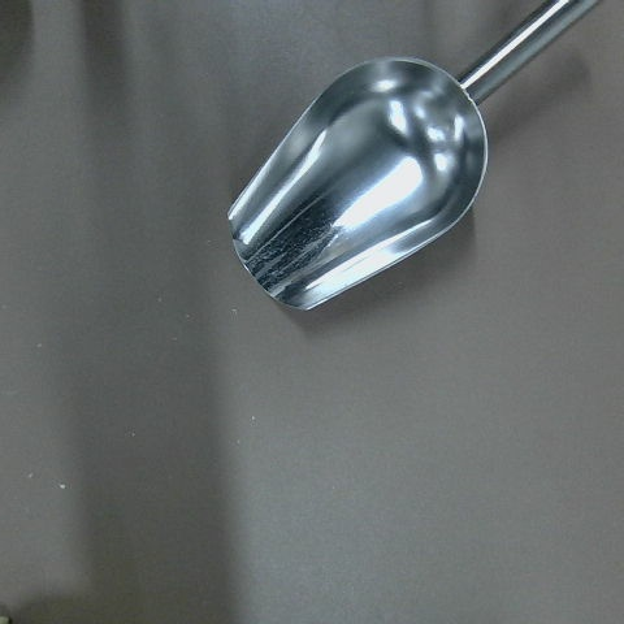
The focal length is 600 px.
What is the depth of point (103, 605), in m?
0.353
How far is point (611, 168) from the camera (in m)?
0.349
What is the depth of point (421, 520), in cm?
35.2
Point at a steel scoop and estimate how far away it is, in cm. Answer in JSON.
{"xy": [358, 180], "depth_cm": 32.7}
